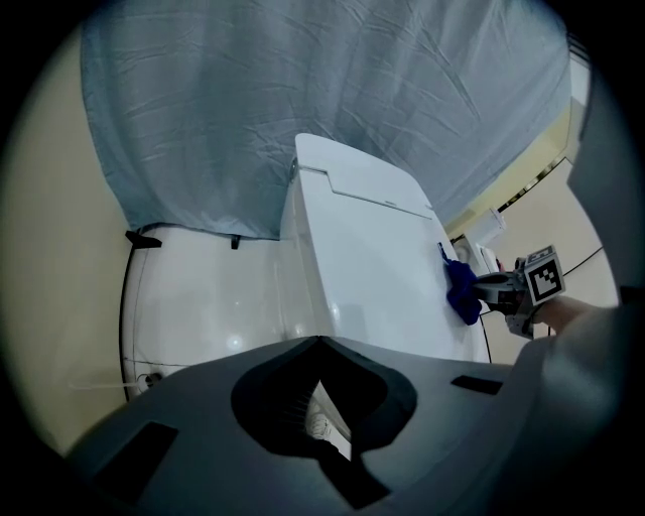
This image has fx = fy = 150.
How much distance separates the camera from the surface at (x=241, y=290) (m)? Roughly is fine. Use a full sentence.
Seen from the camera, the surface at (x=241, y=290) lies at a depth of 0.54 meters.
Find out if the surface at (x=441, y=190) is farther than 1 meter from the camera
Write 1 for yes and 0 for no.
0
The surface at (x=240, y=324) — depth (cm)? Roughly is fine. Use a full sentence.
In camera coordinates, the surface at (x=240, y=324) has a depth of 48 centimeters.
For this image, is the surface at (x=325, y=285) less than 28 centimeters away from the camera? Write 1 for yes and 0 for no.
1
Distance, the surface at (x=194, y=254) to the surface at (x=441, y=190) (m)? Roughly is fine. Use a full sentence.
The distance from the surface at (x=194, y=254) to the surface at (x=441, y=190) is 1.24 meters.
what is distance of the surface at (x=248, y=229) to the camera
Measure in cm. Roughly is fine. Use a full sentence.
The surface at (x=248, y=229) is at a depth of 61 centimeters.
